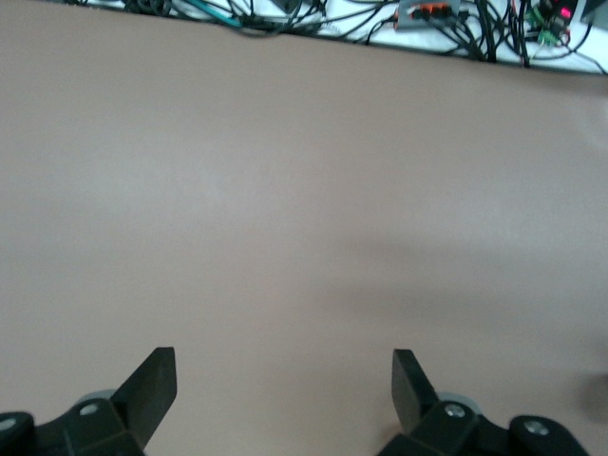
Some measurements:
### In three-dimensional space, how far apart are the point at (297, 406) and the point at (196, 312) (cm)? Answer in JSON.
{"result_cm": 22.9}

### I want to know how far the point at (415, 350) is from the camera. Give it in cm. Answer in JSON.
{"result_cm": 60.2}

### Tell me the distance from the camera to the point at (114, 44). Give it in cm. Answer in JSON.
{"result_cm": 58.2}

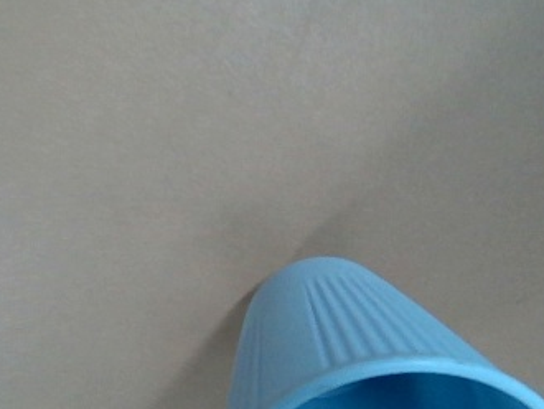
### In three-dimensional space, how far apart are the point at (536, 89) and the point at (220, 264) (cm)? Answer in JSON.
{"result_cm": 13.7}

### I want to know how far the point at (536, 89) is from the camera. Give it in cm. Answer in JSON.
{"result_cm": 24.9}

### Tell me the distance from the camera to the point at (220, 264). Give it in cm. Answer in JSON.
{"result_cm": 23.8}

